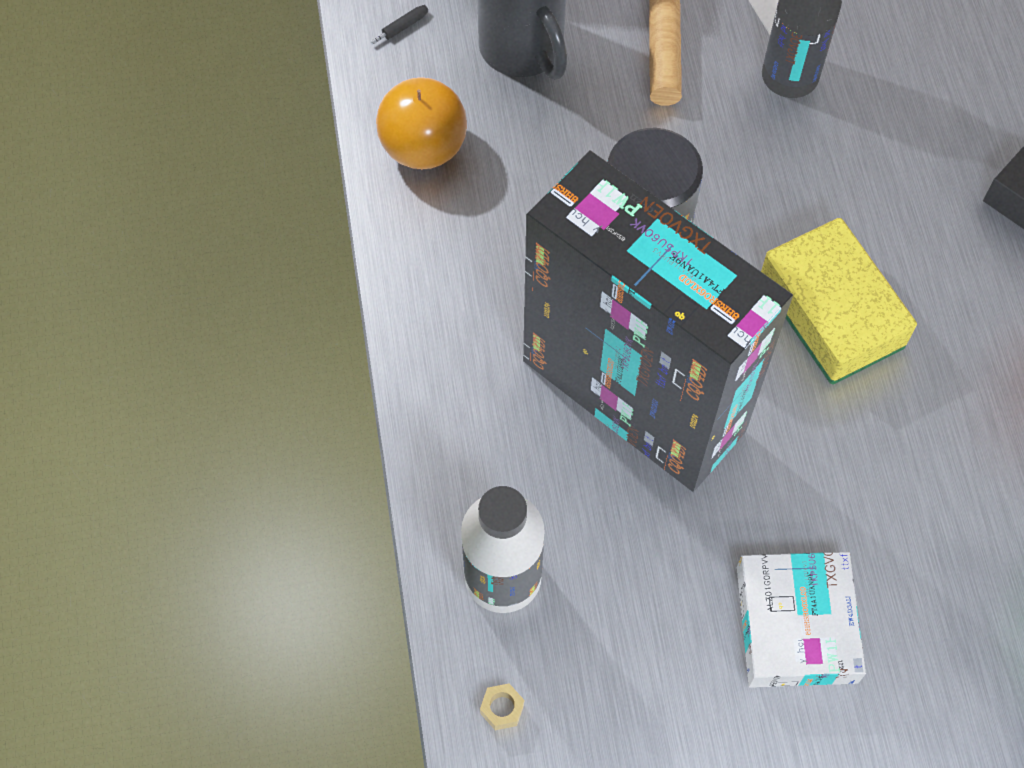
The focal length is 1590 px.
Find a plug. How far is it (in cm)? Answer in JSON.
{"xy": [402, 23], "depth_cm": 127.8}
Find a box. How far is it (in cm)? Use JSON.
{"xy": [800, 619], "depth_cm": 105.1}
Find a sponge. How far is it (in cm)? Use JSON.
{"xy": [839, 301], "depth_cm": 113.8}
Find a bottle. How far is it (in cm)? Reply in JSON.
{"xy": [502, 550], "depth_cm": 98.7}
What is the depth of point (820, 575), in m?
1.064
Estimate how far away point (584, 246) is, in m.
0.962
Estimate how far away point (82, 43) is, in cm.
241.0
